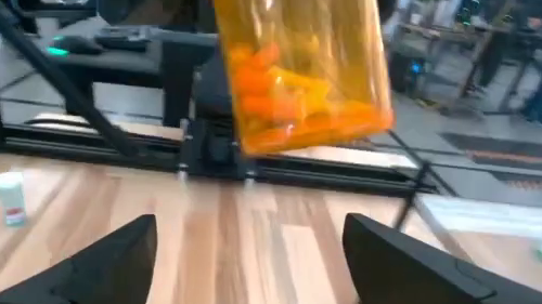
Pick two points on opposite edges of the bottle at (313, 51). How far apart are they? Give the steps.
Actual size: about 4.3 cm
Endpoints: (226, 64), (381, 41)
Apparent size = sqrt((381 - 226)^2 + (64 - 41)^2) = 157 px
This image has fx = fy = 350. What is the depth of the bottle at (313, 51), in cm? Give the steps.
Distance = focal length * actual size / apparent size = 350 * 4.3 / 157 = 9.6 cm
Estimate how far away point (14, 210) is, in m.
0.414
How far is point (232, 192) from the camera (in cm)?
54.8
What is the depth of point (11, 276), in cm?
35.5
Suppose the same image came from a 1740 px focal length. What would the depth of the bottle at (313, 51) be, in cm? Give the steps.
Distance = focal length * actual size / apparent size = 1740 * 4.3 / 157 = 47.7 cm
